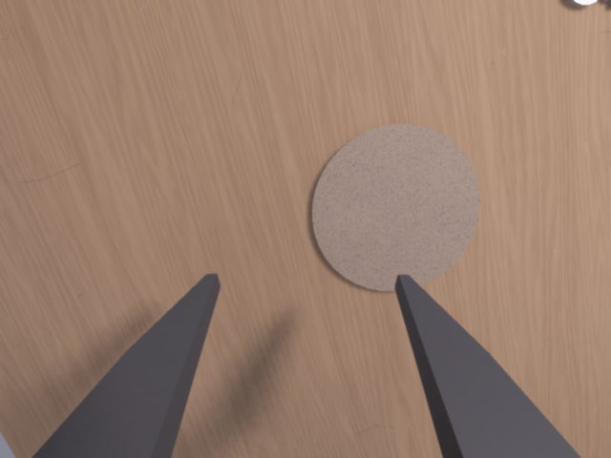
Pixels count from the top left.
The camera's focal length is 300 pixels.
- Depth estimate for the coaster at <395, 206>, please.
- 6.9 inches
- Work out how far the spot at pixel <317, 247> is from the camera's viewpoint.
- 7.3 inches
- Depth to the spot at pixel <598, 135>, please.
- 6.9 inches
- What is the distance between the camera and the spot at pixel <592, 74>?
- 6.6 inches
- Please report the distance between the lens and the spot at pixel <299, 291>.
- 7.5 inches
